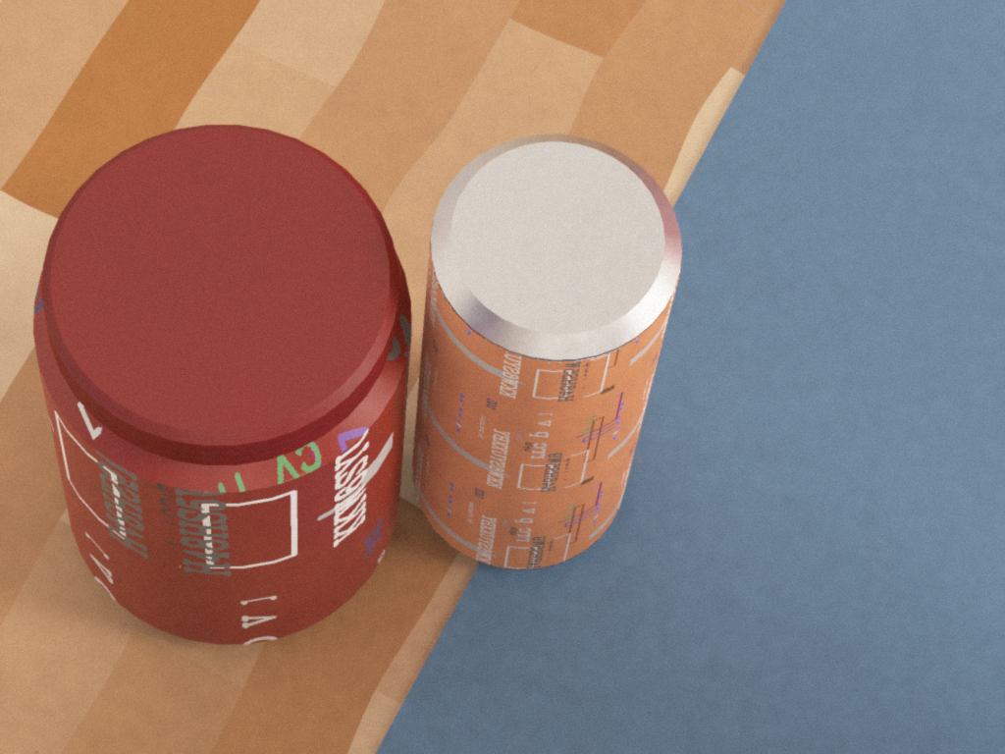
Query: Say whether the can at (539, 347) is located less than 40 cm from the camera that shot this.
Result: no
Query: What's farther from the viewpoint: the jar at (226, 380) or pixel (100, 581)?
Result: pixel (100, 581)
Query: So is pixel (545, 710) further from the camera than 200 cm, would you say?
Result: no
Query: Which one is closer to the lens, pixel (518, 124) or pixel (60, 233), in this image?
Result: pixel (60, 233)
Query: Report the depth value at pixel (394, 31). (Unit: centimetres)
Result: roughly 80.9 cm
